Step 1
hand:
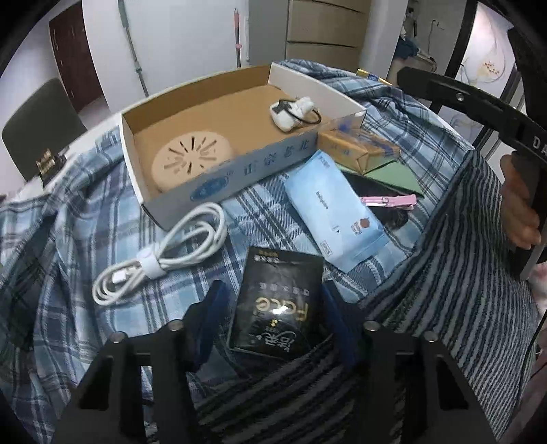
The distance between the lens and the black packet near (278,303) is 108 millimeters.
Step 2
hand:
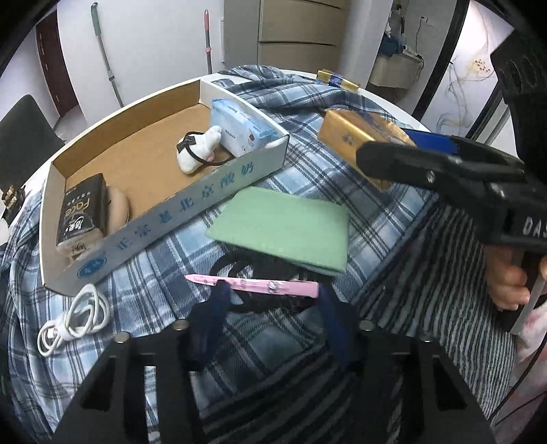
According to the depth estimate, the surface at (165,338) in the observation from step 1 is 65 millimeters from the camera.
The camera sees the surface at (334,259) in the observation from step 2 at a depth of 123 millimeters.
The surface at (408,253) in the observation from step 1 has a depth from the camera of 145 millimeters.
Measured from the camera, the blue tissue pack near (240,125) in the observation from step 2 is 164 millimeters away.
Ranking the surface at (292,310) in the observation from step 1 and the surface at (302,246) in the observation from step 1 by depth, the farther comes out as the surface at (302,246) in the observation from step 1.
